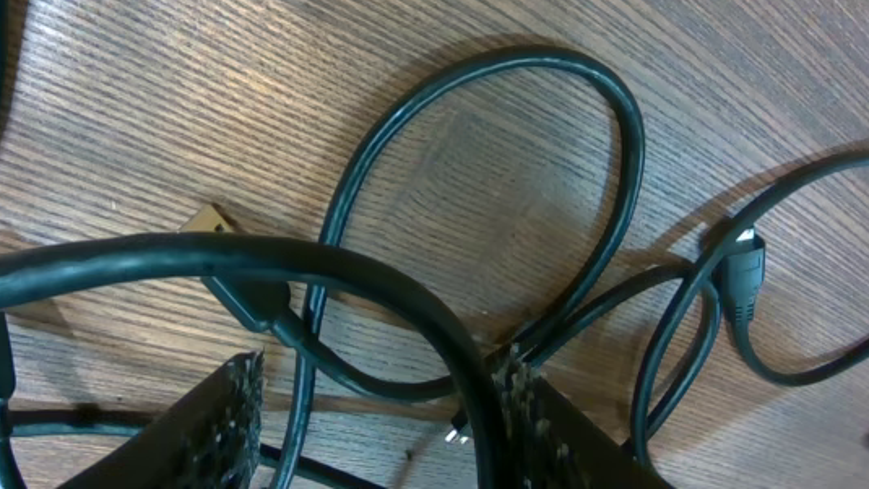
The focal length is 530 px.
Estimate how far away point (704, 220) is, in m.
0.182
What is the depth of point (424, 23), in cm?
12.6
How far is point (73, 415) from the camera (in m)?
0.145
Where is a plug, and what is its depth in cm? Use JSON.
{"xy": [739, 268], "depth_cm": 19.2}
